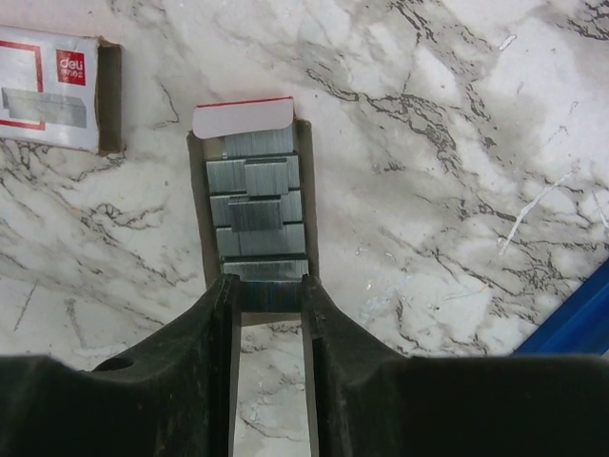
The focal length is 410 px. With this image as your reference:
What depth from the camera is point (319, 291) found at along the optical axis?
0.398ft

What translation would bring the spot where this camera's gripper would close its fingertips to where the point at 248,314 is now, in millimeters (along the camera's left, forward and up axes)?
(12, 24, -17)

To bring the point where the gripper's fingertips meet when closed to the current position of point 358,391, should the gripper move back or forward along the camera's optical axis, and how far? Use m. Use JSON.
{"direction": "back", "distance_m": 0.104}

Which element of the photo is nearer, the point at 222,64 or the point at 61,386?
the point at 61,386

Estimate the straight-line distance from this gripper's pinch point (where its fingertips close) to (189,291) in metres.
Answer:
0.049

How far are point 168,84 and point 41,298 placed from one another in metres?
0.112

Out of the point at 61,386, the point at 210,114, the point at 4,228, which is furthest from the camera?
the point at 4,228

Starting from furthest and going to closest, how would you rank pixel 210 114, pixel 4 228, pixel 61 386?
pixel 4 228 > pixel 210 114 > pixel 61 386

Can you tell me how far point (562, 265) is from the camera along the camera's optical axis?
0.579 ft

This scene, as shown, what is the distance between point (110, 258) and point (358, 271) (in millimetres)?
105

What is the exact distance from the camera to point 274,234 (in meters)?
0.160

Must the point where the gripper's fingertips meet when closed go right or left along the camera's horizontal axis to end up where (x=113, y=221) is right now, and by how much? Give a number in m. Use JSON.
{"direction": "left", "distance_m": 0.066}

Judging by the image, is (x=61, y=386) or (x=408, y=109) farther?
(x=408, y=109)

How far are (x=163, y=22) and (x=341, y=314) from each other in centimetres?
11.5

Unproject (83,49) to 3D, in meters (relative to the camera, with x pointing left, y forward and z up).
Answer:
(0.071, 0.128, 0.057)

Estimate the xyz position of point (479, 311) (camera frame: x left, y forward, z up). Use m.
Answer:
(-0.076, 0.184, -0.037)

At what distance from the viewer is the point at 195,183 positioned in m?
0.160

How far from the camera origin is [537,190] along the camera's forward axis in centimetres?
16.5

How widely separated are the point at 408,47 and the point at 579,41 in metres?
0.058

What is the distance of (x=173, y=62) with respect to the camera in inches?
5.69

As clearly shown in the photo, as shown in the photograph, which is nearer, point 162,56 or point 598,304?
point 162,56

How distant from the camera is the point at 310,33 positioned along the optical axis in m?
0.143

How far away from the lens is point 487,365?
0.034 metres

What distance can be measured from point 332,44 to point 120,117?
8.2cm

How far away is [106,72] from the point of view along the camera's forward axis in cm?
13.5

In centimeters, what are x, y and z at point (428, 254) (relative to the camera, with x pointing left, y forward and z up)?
(-5.1, 17.4, -1.1)

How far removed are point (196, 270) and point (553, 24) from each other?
0.160 meters
